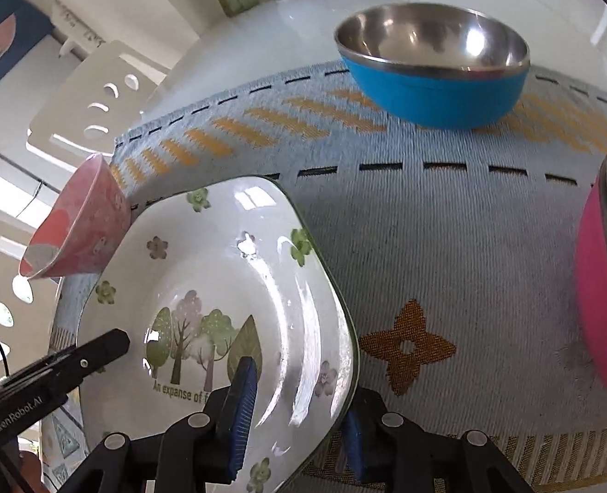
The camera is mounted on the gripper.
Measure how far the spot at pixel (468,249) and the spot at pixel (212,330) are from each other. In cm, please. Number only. 13.3
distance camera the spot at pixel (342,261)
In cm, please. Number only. 13.5
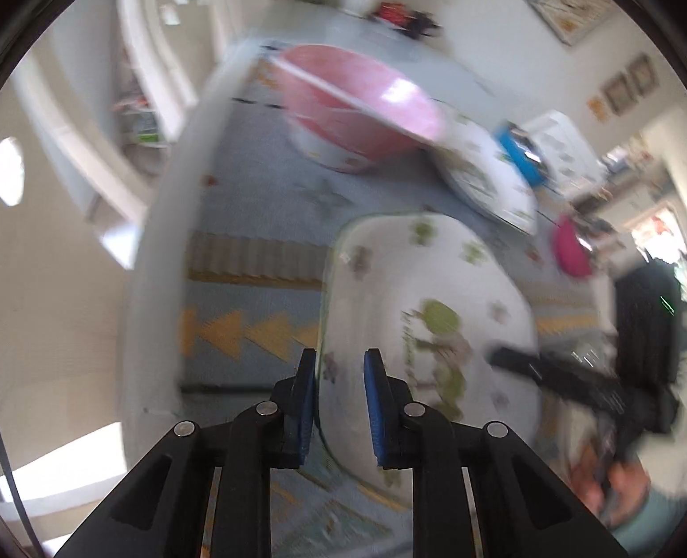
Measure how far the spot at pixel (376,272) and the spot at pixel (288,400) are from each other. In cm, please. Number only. 9.9
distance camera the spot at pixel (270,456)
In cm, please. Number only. 6.3
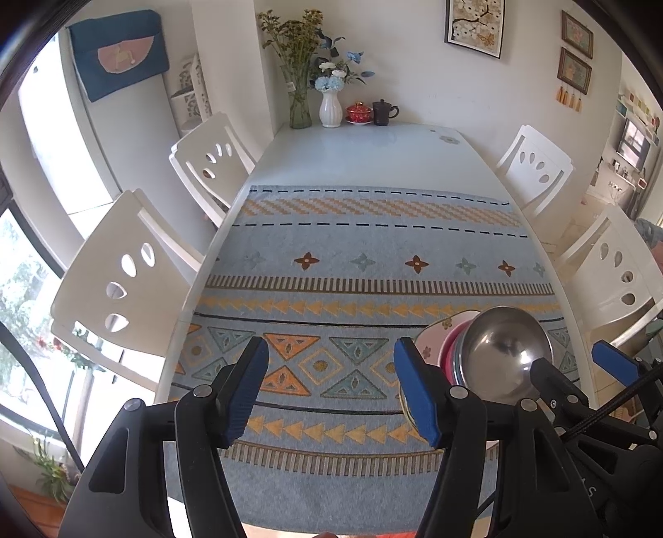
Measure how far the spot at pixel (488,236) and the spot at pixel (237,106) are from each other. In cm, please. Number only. 95.0
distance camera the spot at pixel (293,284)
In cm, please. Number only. 43.2
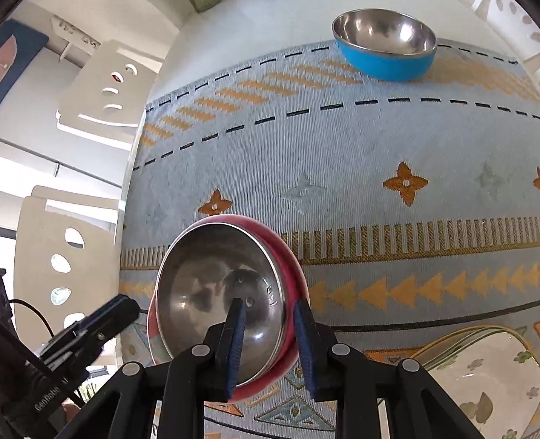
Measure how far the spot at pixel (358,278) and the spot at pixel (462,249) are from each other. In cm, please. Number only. 10.4
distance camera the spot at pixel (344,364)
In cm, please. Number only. 6.4
